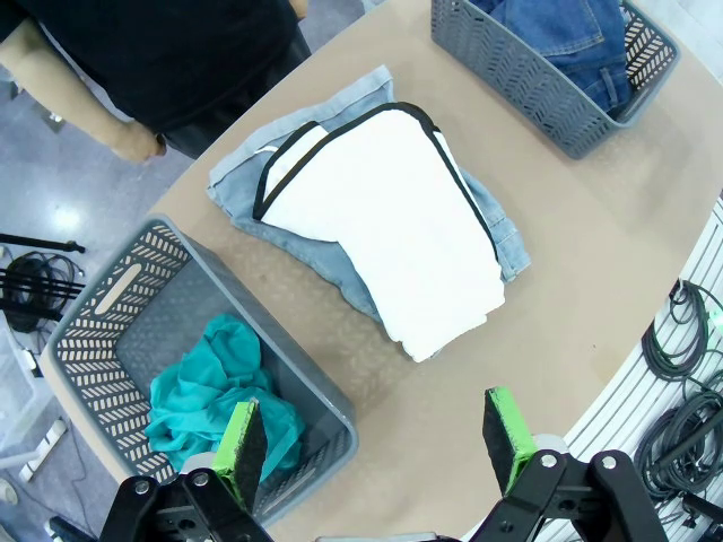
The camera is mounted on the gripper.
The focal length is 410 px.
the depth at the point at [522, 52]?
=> Looks like 38.9 centimetres.
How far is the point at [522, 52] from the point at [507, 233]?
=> About 21.1 centimetres.
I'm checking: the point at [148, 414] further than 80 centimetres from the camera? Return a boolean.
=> false
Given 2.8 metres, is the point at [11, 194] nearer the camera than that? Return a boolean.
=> true
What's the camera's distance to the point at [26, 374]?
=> Approximately 123.1 centimetres.
